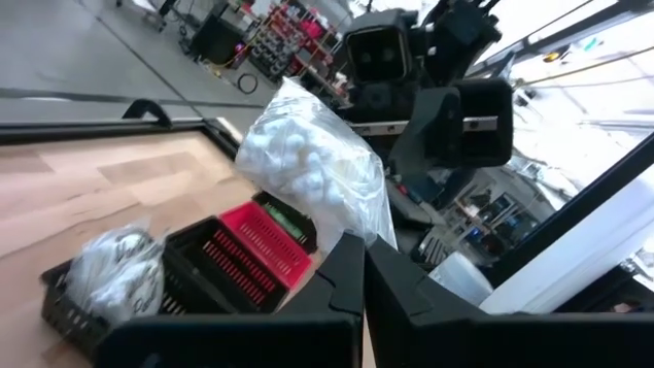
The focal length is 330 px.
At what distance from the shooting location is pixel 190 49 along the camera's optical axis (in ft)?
10.868

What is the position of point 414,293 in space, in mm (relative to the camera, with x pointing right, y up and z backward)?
(17, -22, -66)

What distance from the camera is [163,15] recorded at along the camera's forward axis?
3.395 metres

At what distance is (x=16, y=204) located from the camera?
0.310 metres

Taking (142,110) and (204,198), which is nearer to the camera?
(204,198)

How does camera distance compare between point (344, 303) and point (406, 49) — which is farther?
point (406, 49)

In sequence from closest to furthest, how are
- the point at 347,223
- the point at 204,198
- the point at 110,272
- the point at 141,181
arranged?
the point at 347,223, the point at 110,272, the point at 141,181, the point at 204,198

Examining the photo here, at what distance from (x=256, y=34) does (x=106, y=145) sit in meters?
3.679

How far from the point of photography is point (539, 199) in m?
3.482

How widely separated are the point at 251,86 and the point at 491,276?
134.91 inches

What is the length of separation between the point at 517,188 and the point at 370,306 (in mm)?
4044

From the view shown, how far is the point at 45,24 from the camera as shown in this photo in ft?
6.730

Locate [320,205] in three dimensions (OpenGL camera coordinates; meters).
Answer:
(-0.002, -0.007, -0.105)

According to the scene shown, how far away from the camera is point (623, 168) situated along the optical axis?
619 millimetres

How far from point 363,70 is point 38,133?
1.245 ft

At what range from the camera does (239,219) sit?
1.635ft

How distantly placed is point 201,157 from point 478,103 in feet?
1.550

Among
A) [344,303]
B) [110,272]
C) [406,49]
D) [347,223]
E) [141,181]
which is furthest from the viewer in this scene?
[141,181]

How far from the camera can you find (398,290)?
0.223 feet

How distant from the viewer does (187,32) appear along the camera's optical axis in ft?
11.405

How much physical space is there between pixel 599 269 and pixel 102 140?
3.265m

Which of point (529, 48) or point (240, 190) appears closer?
point (240, 190)

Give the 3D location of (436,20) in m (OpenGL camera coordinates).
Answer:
(0.077, 0.115, -0.233)
